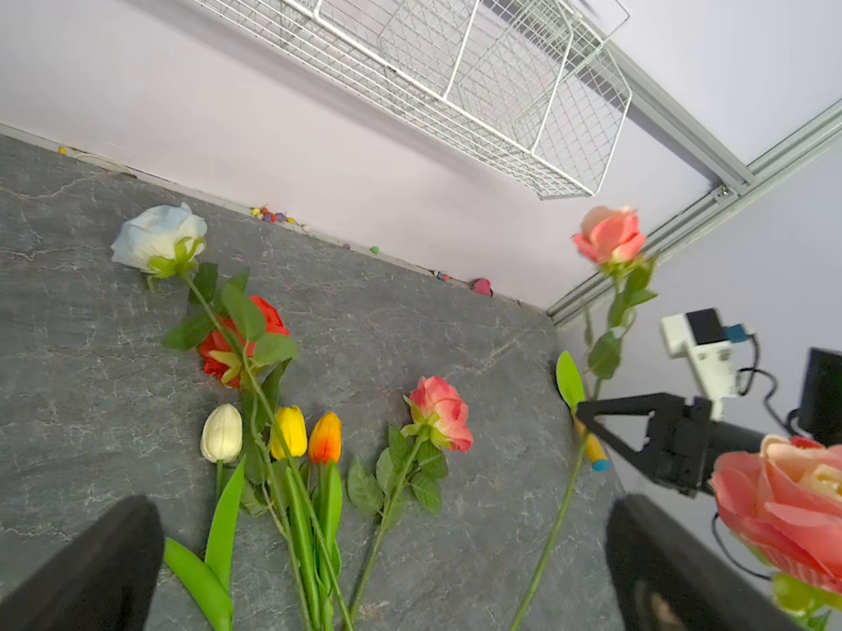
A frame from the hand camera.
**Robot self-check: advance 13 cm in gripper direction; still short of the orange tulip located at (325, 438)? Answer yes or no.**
yes

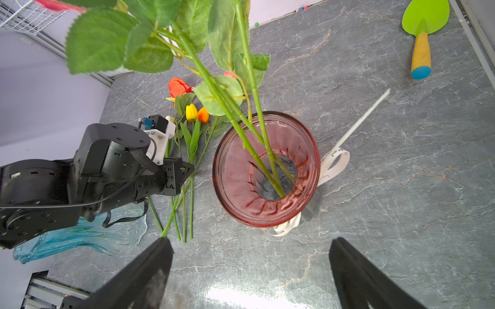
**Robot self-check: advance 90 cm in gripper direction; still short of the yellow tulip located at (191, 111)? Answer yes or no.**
no

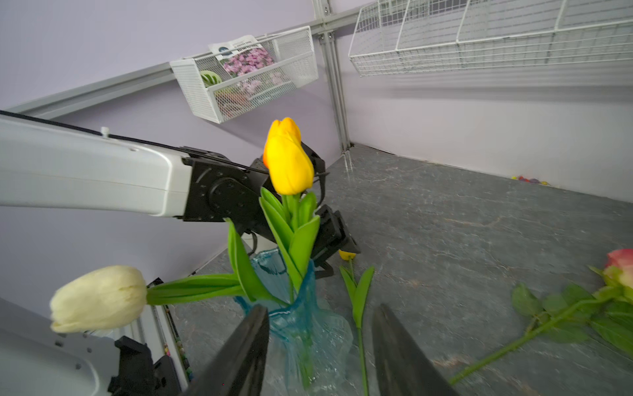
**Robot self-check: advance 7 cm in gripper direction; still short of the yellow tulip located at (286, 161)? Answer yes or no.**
yes

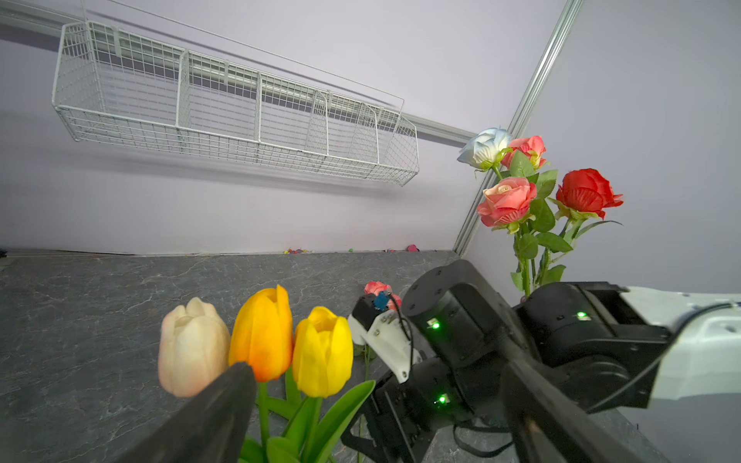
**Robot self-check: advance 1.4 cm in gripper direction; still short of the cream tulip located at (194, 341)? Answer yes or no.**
yes

